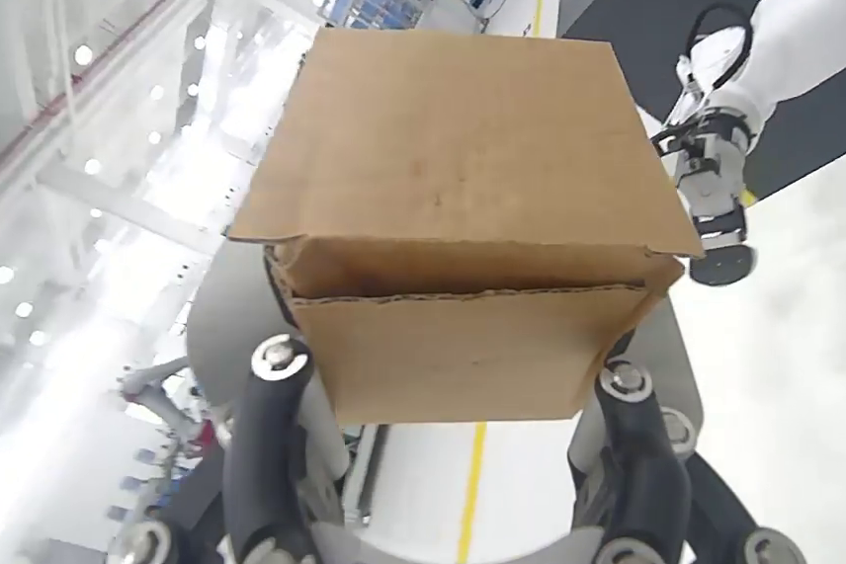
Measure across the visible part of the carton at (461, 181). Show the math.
Actual size ~ 10.6 cm
Opposite edges: (457, 419), (465, 34)
Size in the image = sqrt((465 - 457)**2 + (419 - 34)**2) = 385 px
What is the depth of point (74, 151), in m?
6.206
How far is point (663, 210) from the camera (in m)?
0.089
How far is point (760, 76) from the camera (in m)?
0.447
